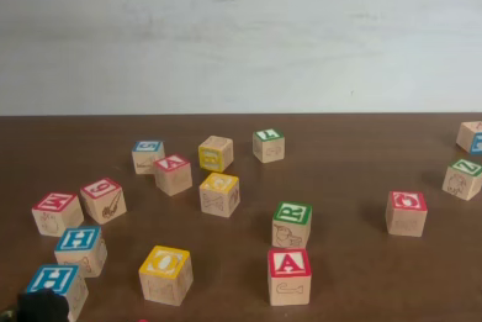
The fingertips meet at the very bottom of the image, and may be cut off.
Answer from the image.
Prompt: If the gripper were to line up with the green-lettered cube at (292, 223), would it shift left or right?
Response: right

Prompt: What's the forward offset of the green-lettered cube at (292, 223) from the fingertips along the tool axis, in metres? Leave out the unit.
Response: 0.216

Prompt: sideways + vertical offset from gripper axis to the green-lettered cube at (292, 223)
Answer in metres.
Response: right 0.024, then down 0.122

